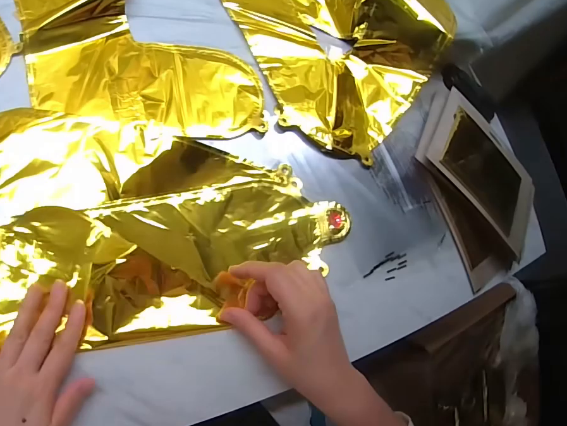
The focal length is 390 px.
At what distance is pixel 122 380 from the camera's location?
300 mm

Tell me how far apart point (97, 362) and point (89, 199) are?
0.153 m

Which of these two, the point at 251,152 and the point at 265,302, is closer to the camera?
the point at 265,302

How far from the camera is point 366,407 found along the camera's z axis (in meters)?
0.315

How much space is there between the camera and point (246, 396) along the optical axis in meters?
0.333

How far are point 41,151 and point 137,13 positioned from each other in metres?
0.231

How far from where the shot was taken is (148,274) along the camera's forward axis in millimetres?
329

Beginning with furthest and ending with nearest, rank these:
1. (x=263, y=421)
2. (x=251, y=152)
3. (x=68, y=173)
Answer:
1. (x=263, y=421)
2. (x=251, y=152)
3. (x=68, y=173)

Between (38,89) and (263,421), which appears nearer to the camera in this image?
(38,89)

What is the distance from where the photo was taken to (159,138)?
36.7 cm

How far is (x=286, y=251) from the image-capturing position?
1.281ft

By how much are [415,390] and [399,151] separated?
1.791ft

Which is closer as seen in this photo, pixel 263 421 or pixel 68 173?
pixel 68 173

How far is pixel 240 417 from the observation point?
1.524 ft

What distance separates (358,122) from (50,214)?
14.11 inches

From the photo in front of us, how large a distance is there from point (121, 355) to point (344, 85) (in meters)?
0.400

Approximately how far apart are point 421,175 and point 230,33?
292mm

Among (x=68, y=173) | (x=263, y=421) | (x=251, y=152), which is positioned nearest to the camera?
(x=68, y=173)

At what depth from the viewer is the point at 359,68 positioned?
1.635ft

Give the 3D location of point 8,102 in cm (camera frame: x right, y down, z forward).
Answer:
(-28.5, -13.6, 33.6)

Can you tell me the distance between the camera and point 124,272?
321 mm

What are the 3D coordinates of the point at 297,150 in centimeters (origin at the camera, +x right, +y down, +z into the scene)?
(1.8, -6.9, 43.2)

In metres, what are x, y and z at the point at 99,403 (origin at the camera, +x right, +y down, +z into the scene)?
(-0.158, 0.169, 0.287)
